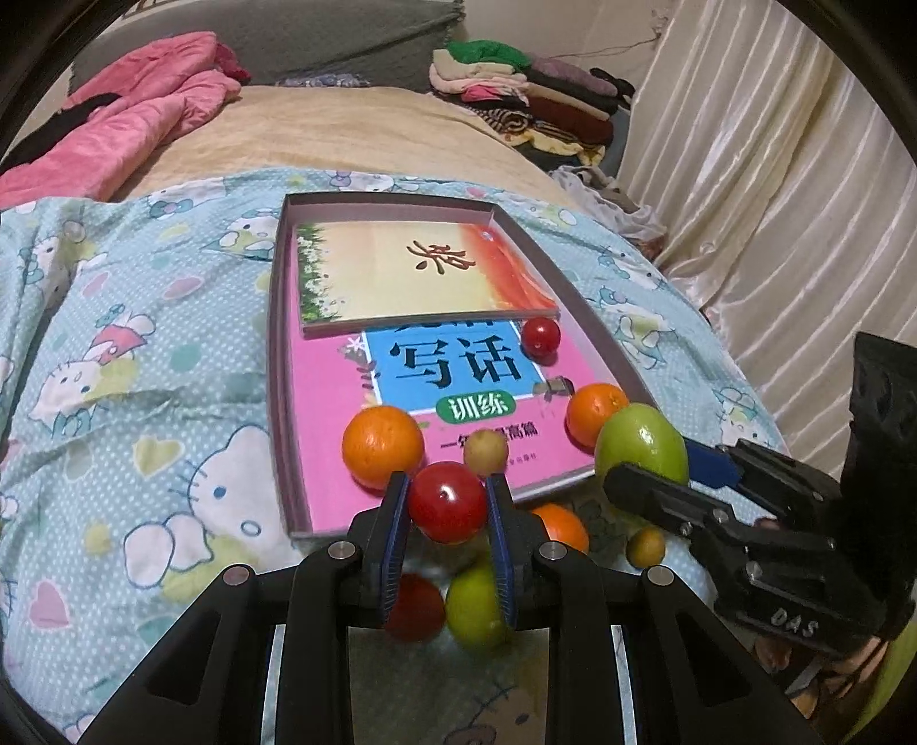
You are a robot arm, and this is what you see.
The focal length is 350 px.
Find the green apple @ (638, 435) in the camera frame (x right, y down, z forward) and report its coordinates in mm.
[76, 18, 129]
